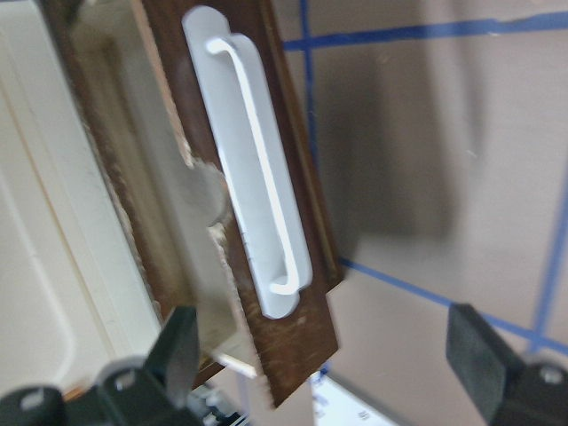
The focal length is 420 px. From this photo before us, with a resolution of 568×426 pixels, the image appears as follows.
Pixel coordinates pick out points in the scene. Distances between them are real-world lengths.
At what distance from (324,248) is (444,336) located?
0.486 ft

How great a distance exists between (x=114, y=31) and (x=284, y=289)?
0.746ft

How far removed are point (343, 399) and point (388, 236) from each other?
0.897 ft

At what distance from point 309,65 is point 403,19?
0.359 feet

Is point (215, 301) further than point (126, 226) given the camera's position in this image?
Yes

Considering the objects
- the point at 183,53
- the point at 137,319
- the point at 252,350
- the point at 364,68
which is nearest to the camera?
the point at 183,53

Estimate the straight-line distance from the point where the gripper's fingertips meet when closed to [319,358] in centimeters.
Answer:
17.2

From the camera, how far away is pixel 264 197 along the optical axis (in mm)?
268

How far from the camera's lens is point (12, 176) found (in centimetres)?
27.9

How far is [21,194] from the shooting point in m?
0.282

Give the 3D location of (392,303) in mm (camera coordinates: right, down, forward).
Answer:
(108, 98, 440)

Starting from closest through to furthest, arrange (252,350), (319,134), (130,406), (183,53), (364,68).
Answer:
(130,406) < (183,53) < (252,350) < (364,68) < (319,134)

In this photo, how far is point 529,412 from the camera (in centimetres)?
8.0

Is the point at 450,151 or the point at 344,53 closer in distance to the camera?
the point at 450,151

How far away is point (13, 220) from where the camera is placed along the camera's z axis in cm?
28.0

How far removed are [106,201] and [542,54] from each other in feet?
1.034

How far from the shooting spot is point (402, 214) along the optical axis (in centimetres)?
38.6

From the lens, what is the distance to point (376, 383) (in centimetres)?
51.5

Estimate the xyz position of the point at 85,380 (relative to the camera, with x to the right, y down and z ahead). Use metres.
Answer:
(-0.153, 0.126, 0.308)

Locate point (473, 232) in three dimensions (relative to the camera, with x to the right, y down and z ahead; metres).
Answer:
(0.149, 0.017, 0.340)

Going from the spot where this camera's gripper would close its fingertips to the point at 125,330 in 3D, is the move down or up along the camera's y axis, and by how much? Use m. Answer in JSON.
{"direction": "down", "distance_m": 0.055}

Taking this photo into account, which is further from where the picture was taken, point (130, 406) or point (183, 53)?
point (183, 53)

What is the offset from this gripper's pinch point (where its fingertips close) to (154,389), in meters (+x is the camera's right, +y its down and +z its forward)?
(-0.043, 0.002, -0.063)

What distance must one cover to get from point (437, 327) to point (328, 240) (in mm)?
140

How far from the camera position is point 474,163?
12.47 inches

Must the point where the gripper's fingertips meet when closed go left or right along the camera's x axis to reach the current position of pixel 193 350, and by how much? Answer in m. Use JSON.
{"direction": "left", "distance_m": 0.044}

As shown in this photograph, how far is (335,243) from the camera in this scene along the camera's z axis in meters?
0.469
